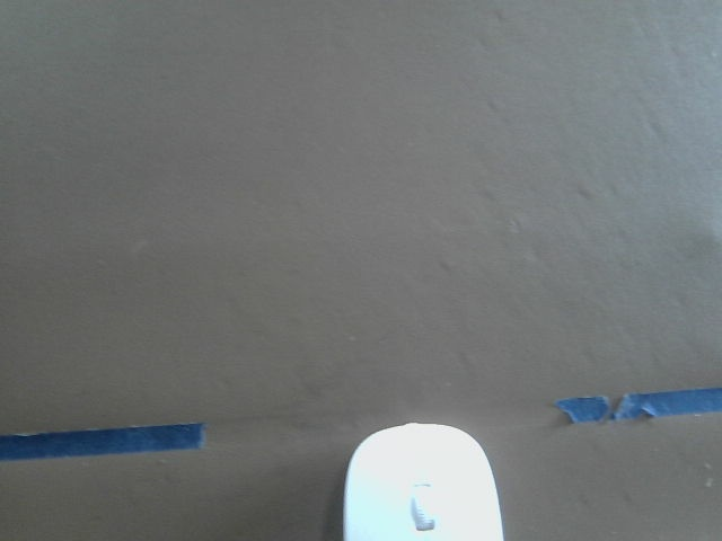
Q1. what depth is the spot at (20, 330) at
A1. roughly 205 mm

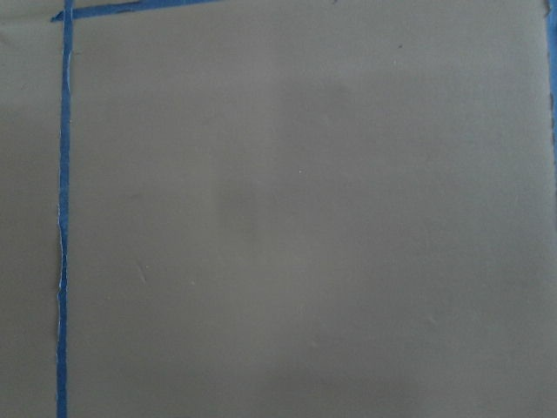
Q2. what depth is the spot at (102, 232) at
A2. roughly 350 mm

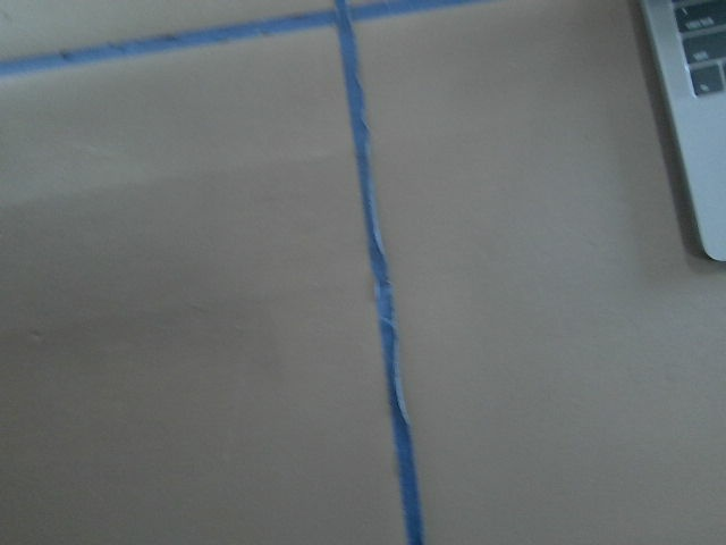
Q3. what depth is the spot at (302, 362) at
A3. roughly 304 mm

